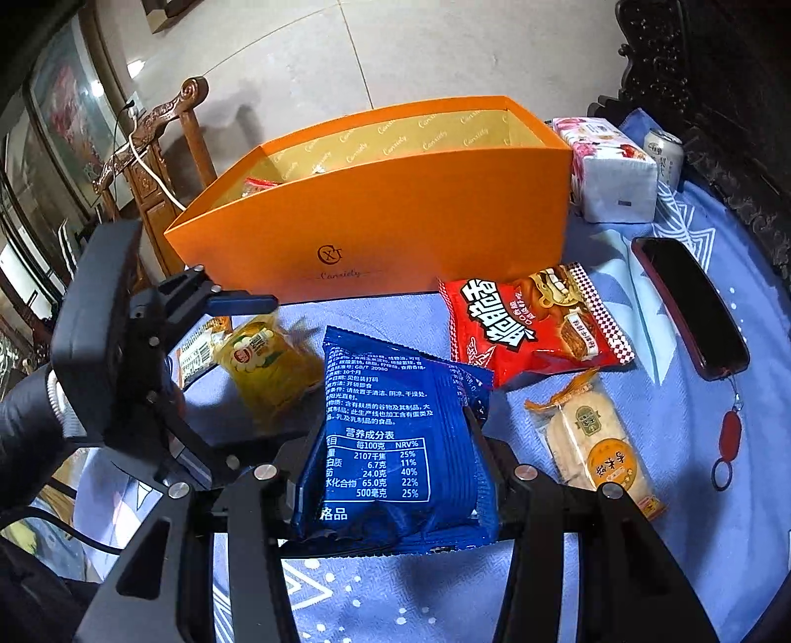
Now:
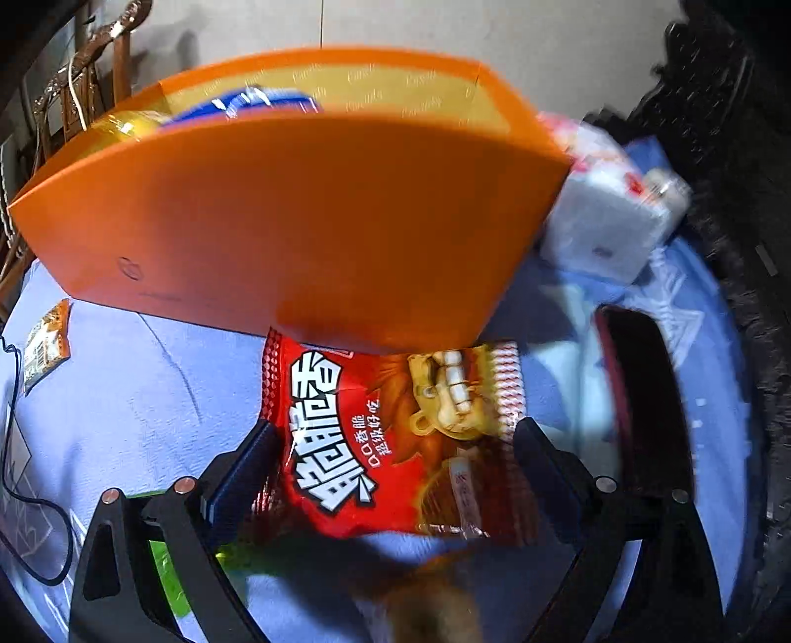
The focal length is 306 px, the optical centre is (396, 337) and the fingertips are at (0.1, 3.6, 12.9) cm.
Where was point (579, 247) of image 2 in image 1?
[607, 204]
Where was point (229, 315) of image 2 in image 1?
[399, 278]
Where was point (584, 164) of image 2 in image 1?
[593, 147]
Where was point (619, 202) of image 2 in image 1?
[620, 165]
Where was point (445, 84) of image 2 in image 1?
[488, 116]
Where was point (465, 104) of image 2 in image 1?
[505, 127]
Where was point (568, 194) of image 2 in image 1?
[588, 170]
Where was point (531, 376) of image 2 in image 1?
[598, 281]
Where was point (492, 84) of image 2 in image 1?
[517, 110]
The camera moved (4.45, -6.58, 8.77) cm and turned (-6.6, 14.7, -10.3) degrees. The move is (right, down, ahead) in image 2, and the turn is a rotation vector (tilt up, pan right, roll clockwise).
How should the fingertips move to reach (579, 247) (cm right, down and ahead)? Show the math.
In image 1: (607, 204)
Lens distortion: too large to triangulate
Depth ≈ 18.4 cm
Right of the camera ≈ 13.1 cm
Down from the camera ≈ -6.5 cm
From the fingertips = (right, down, depth) - fingertips = (13.1, -6.5, 18.4) - (0.1, 3.6, 12.9) = (13.0, -10.1, 5.5) cm
Between the fingers? no
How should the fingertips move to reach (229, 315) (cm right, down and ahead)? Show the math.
In image 1: (399, 278)
Lens distortion: too large to triangulate
Depth ≈ 13.7 cm
Right of the camera ≈ -8.4 cm
Down from the camera ≈ -1.1 cm
From the fingertips = (right, down, depth) - fingertips = (-8.4, -1.1, 13.7) - (0.1, 3.6, 12.9) = (-8.5, -4.7, 0.8) cm
Between the fingers? no
